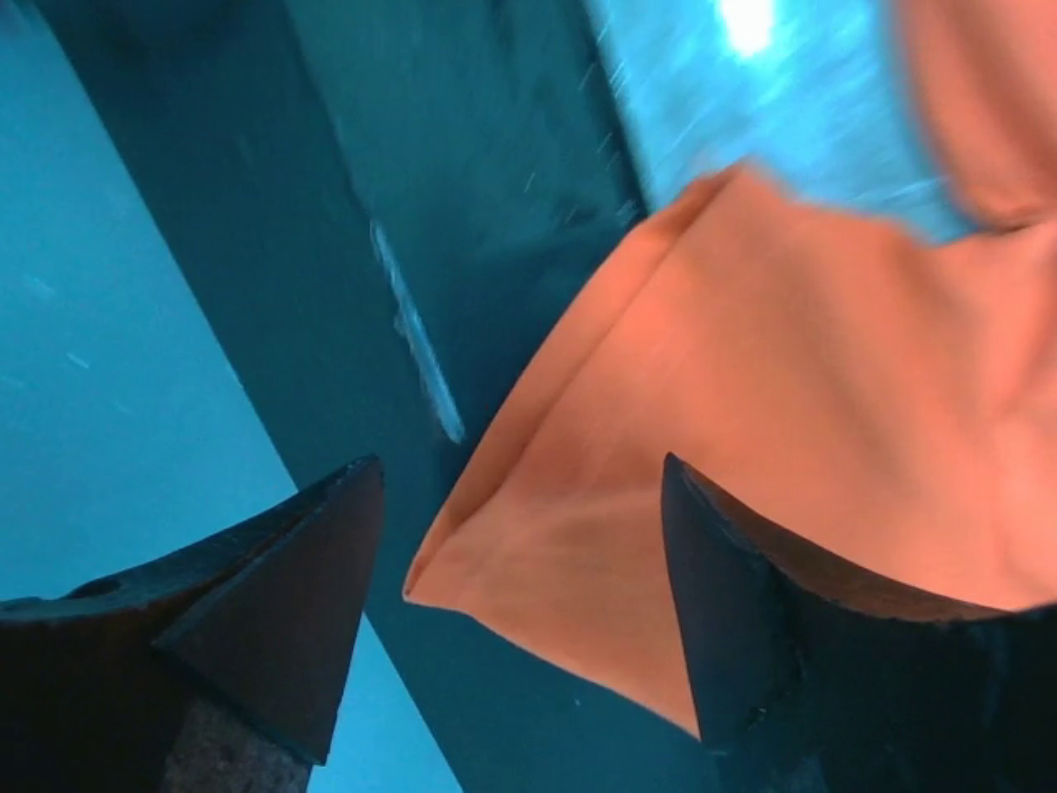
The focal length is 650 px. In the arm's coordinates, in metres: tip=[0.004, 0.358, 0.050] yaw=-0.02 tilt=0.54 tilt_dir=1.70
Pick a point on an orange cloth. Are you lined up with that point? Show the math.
Orange cloth: at (849, 372)
Going straight down, the gripper lands at: (533, 424)
Offset right in the image ≈ 0.082 m
Offset up in the image ≈ 0.017 m
Image right, in the arm's axes = (cos(yaw), sin(yaw)) = (cos(-0.02), sin(-0.02)) = (1.000, -0.020)
Image up, in the arm's axes = (-sin(yaw), cos(yaw)) = (0.020, 1.000)
Move = offset right · image right + offset up · image up = 0.082 · (1.000, -0.020) + 0.017 · (0.020, 1.000) = (0.082, 0.015) m
Goal = tip + move = (0.004, 0.358) + (0.082, 0.015) = (0.086, 0.373) m
Distance to move = √(0.082² + 0.015²) = 0.083 m
Lined up (within 0.02 m)? 0.083 ≥ 0.02, so no
